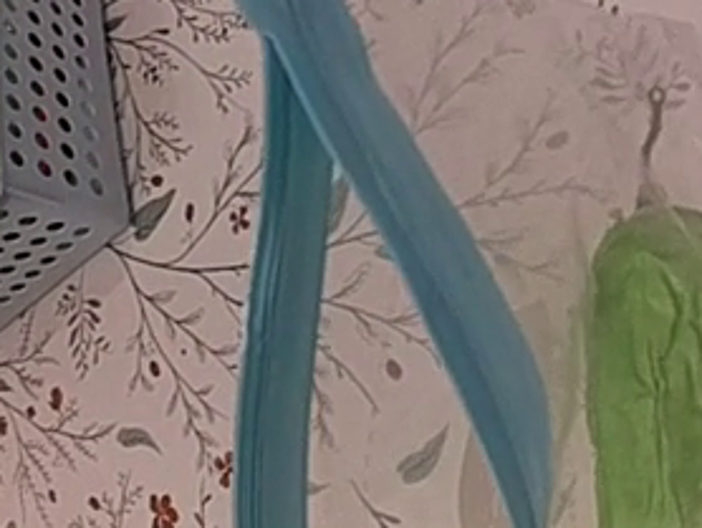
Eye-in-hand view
Estimate the distance from the camera to the point at (700,34). Use a full sentence. The distance from the camera to the point at (700,34) is 25.4 centimetres.
In this image, which is closer: the point at (667,31) or the point at (89,125)? Use a full sentence. Of the two, the point at (667,31) and the point at (89,125), the one nearest the camera is the point at (667,31).
Find the distance between the point at (51,493) and the camera. Use a full sentence. The point at (51,493) lies at roughly 41.7 centimetres from the camera.
